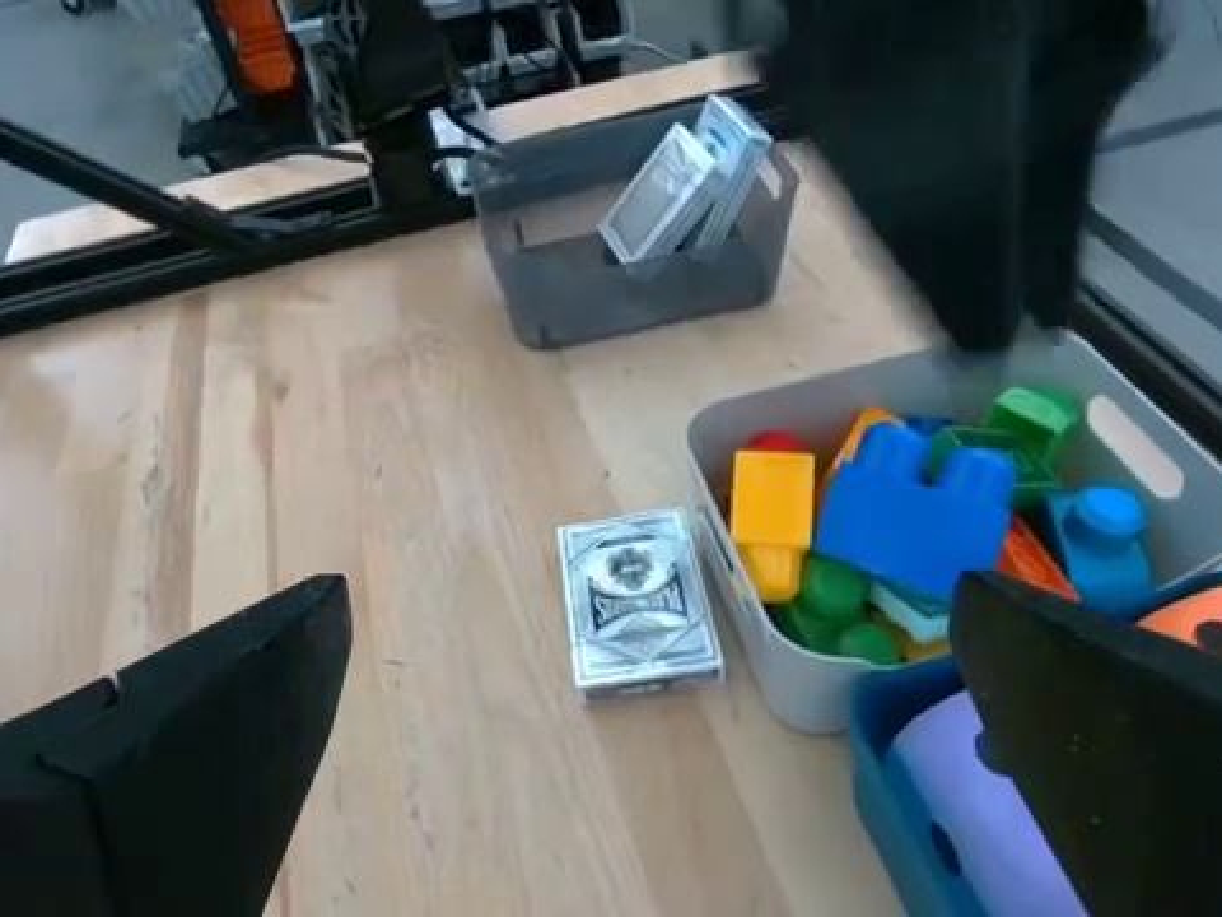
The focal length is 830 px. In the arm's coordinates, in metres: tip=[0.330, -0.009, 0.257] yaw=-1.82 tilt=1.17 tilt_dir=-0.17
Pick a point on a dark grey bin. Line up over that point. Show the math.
Dark grey bin: at (627, 278)
Where the gripper would land: below the picture
Offset right in the picture ≈ -0.007 m
Offset up in the picture ≈ 0.386 m
Picture right, in the arm's axes = (cos(yaw), sin(yaw)) = (cos(-1.82), sin(-1.82)) = (-0.247, -0.969)
Picture up, in the arm's axes = (-sin(yaw), cos(yaw)) = (0.969, -0.247)
Move = offset right × picture right + offset up × picture up = -0.007 × (-0.247, -0.969) + 0.386 × (0.969, -0.247) = (0.376, -0.089) m
Goal = tip + move = (0.330, -0.009) + (0.376, -0.089) = (0.706, -0.098) m
Length of the move = √(0.376² + (-0.089)²) = 0.386 m
Lined up before the move (within 0.02 m)? 0.386 ≥ 0.02, so no
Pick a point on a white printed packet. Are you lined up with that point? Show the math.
White printed packet: at (640, 604)
Where the gripper would land: below the picture
Offset right in the picture ≈ -0.016 m
Offset up in the picture ≈ 0.164 m
Picture right, in the arm's axes = (cos(yaw), sin(yaw)) = (cos(-1.82), sin(-1.82)) = (-0.247, -0.969)
Picture up, in the arm's axes = (-sin(yaw), cos(yaw)) = (0.969, -0.247)
Move = offset right × picture right + offset up × picture up = -0.016 × (-0.247, -0.969) + 0.164 × (0.969, -0.247) = (0.163, -0.025) m
Goal = tip + move = (0.330, -0.009) + (0.163, -0.025) = (0.493, -0.034) m
Length of the move = √(0.163² + (-0.025)²) = 0.165 m
Lined up (within 0.02 m)? 0.165 ≥ 0.02, so no
